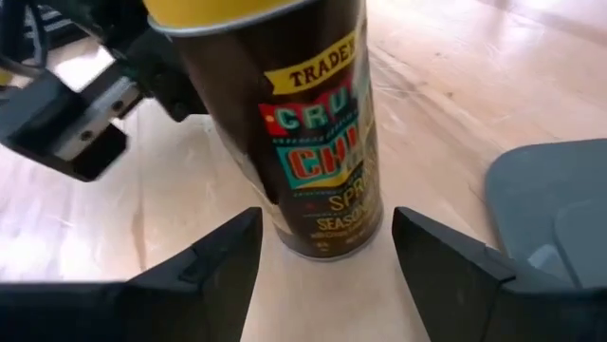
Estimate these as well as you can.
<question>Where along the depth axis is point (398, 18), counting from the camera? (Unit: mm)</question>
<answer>233 millimeters</answer>
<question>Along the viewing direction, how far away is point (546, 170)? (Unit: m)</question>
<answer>0.121 meters</answer>
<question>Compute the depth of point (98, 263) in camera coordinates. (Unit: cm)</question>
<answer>15.0 centimeters</answer>
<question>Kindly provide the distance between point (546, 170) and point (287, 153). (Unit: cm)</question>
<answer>11.0 centimeters</answer>
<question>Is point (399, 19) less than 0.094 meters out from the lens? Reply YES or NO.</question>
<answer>NO</answer>
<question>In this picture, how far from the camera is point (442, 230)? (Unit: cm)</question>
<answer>8.5 centimeters</answer>
